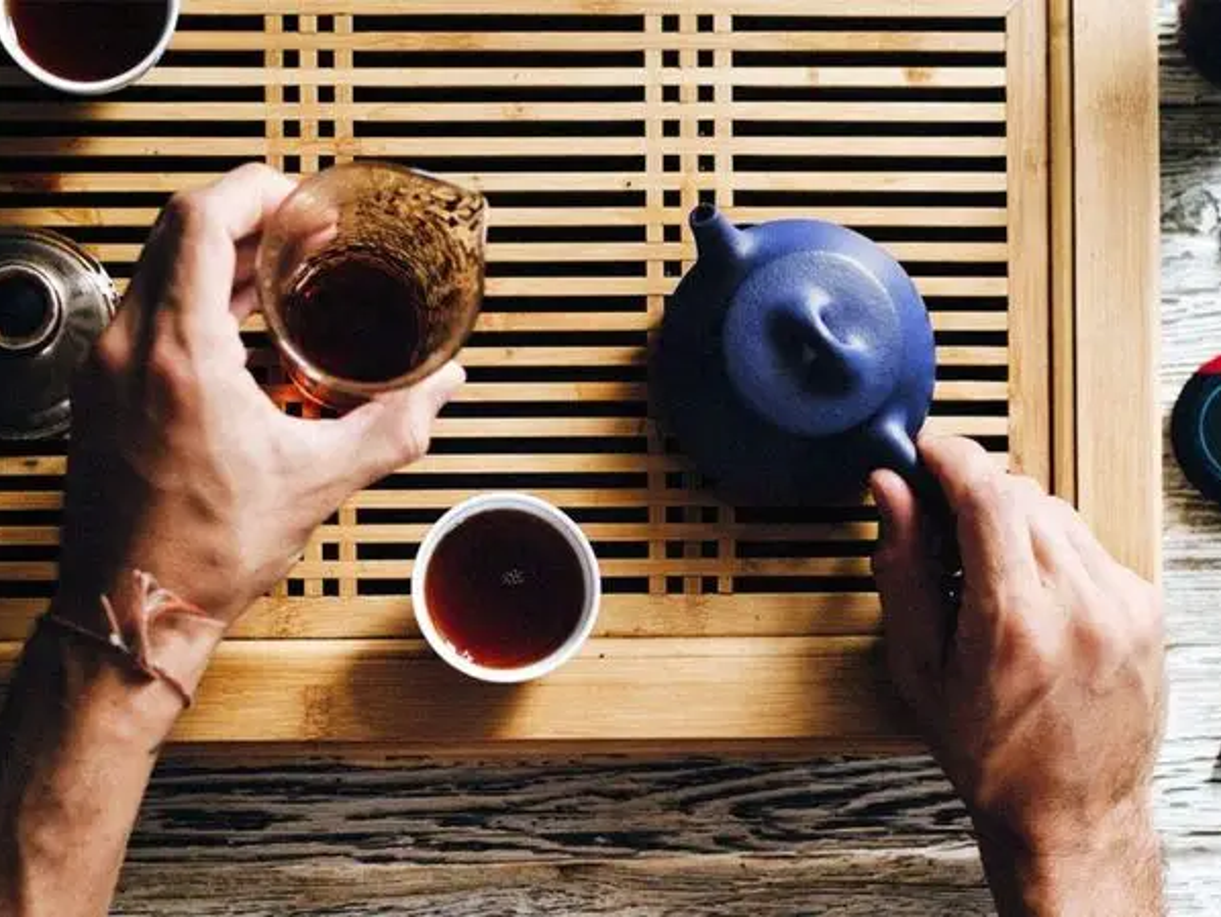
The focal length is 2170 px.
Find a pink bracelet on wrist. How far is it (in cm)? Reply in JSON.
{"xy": [148, 632], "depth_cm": 70.3}
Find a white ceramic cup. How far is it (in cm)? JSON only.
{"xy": [578, 552], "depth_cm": 73.4}
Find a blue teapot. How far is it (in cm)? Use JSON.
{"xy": [795, 362], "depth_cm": 70.5}
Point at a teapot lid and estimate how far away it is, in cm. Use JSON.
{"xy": [819, 333], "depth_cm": 69.6}
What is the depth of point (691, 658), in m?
0.756
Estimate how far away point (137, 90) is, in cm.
75.3
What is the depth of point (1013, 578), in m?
0.726
